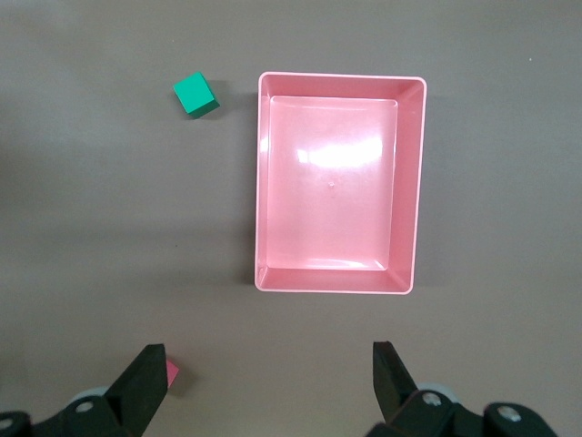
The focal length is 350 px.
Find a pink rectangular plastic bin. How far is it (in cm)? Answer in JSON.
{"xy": [338, 179], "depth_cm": 61.5}
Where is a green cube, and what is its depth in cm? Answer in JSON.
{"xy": [196, 97], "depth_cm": 54.5}
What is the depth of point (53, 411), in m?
0.66
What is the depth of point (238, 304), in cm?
64.1
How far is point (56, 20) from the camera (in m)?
0.58
